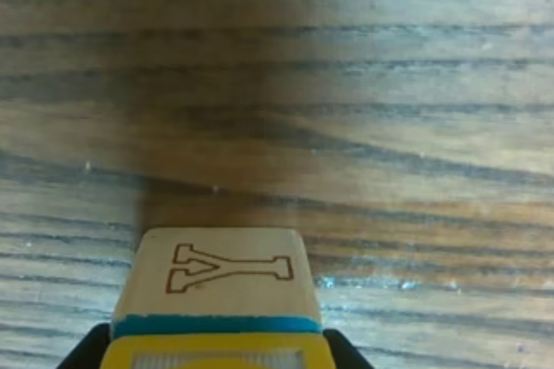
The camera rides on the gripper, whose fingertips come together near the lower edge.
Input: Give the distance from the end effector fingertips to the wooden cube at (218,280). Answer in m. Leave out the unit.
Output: 0.016
